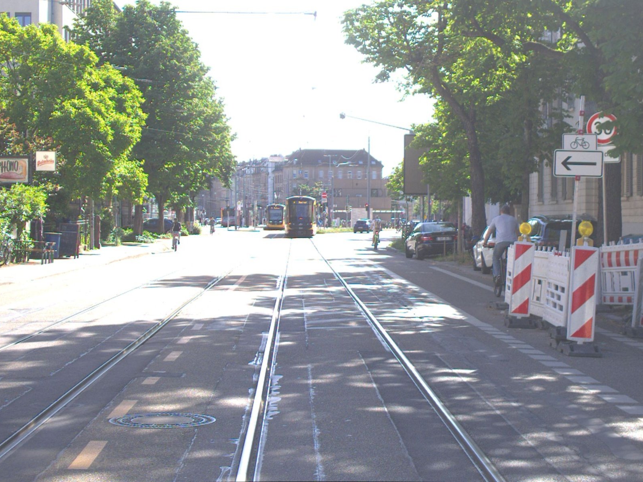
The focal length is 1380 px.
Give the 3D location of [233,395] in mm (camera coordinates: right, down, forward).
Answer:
(-747, 1300, 11640)

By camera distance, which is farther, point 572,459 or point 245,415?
point 245,415

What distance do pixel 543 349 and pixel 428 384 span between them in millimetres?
3776

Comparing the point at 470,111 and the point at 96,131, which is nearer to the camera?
the point at 470,111

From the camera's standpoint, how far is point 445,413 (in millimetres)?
10955

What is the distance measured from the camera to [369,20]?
4324 cm

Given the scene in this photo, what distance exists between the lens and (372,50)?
142ft

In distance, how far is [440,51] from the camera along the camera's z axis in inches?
1689

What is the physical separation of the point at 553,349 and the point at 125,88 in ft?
160

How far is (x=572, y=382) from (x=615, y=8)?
920 centimetres

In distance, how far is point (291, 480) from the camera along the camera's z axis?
8026 millimetres

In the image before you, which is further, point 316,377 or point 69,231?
point 69,231

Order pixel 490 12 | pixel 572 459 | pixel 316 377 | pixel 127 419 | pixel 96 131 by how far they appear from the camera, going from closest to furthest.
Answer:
pixel 572 459 → pixel 127 419 → pixel 316 377 → pixel 490 12 → pixel 96 131

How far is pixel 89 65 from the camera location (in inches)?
2407

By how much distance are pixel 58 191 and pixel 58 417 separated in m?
40.0

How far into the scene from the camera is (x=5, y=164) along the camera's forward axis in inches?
2103

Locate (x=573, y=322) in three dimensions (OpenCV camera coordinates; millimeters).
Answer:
(3285, 1054, 17970)

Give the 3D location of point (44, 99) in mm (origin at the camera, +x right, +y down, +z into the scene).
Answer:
(-12100, -6134, 60106)

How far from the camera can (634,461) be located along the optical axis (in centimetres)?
873

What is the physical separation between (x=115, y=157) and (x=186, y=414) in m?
48.8

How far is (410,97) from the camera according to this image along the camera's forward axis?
62.1 m

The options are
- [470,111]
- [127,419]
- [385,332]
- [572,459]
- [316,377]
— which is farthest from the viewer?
[470,111]

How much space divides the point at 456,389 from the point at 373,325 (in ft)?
23.1
